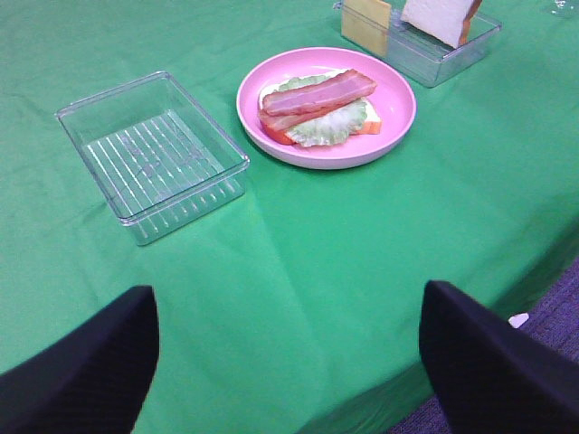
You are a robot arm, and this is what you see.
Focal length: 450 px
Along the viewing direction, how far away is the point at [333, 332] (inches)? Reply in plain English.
The scene depth at the point at [333, 332] is 14.7 inches.
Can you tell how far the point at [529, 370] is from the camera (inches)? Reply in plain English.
The estimated depth of the point at [529, 370] from the camera is 3.0 inches.
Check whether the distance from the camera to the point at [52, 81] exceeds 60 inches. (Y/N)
N
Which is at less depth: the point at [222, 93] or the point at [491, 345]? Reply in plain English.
Out of the point at [222, 93] and the point at [491, 345], closest to the camera is the point at [491, 345].
